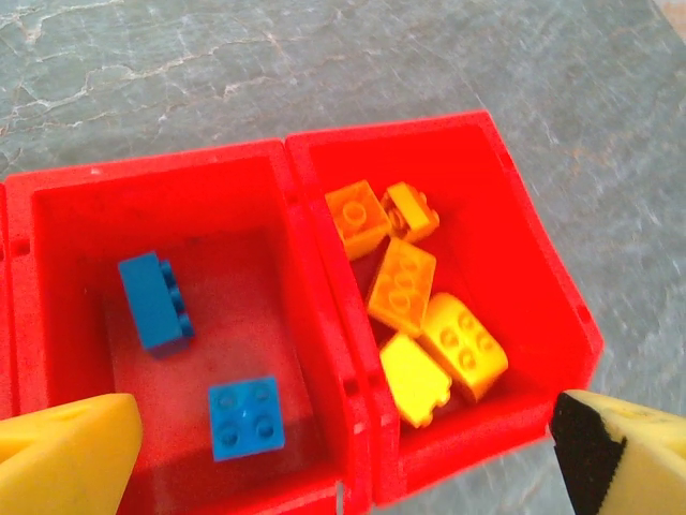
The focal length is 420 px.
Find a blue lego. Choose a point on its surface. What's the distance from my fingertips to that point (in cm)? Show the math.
Where the fingertips would meet: pixel (343, 414), depth ≈ 9.4 cm
Blue lego: pixel (247, 421), depth ≈ 19.4 cm
Ahead = object depth − fingertip depth = 19.4 − 9.4 = 10.0 cm
Right of the fingertips ≈ -4.3 cm
Down from the fingertips ≈ 4.0 cm
Distance = √(ahead² + right² + down²) = √(10.0² + (-4.3)² + 4.0²) = 11.6 cm
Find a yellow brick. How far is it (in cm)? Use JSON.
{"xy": [420, 386], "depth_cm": 22.3}
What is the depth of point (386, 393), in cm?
17.3
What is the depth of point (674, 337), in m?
0.30
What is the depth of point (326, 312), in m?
0.18
